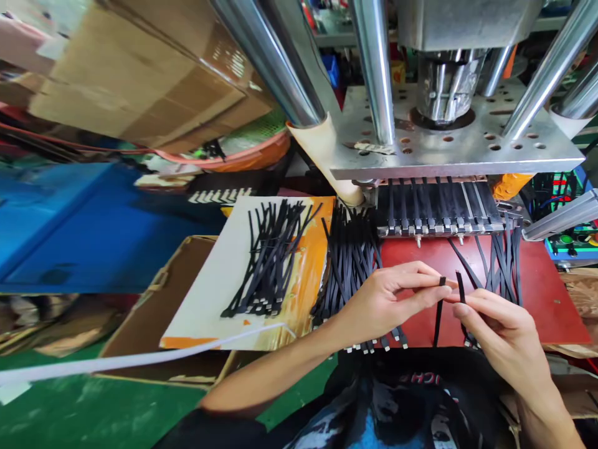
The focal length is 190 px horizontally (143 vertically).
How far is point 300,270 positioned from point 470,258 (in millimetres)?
337

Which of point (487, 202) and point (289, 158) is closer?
point (487, 202)

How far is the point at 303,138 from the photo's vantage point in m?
0.302

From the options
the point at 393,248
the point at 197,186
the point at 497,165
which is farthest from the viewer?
the point at 197,186

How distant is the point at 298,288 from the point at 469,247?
348mm

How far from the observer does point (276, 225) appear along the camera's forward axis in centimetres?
51.1

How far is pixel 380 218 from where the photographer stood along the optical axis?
31.1 centimetres

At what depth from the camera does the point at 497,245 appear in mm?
264

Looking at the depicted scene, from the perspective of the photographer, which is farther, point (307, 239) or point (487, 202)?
point (307, 239)

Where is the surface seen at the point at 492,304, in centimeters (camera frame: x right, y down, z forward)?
(18.5, 11.4, 14.0)

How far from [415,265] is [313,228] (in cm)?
29.8

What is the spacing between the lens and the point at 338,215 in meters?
0.461

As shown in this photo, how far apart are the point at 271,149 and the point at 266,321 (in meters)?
0.581

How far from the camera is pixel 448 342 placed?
0.783 feet

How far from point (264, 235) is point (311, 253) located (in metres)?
0.118

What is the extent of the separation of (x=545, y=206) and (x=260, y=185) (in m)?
0.777

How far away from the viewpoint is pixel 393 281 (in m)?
0.170

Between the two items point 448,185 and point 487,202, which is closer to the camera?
point 487,202

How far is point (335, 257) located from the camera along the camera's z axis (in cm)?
40.2

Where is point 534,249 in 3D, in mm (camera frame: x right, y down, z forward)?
(424, 66, 225)

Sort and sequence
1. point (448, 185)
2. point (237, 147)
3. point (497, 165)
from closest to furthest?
point (497, 165)
point (448, 185)
point (237, 147)

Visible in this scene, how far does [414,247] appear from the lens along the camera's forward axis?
0.346m

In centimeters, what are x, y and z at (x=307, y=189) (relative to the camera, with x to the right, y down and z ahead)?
(3.6, -21.5, 100.2)
